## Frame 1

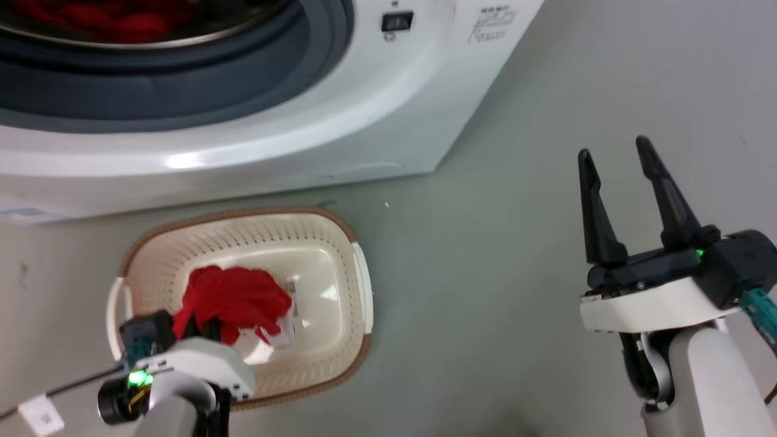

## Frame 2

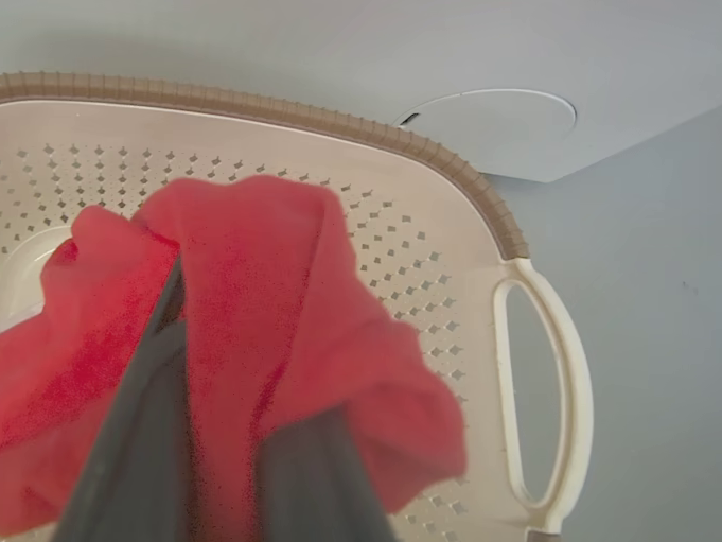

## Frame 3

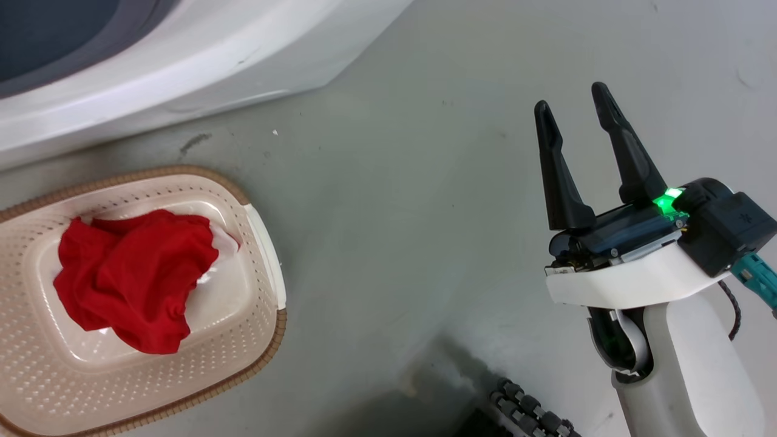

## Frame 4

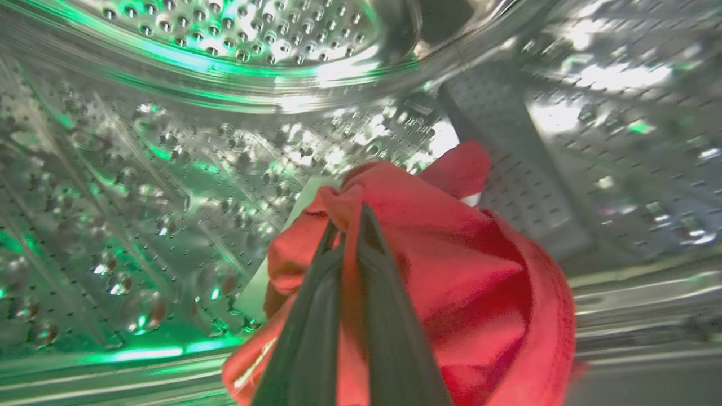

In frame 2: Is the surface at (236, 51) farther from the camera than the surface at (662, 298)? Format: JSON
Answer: {"estimate": false}
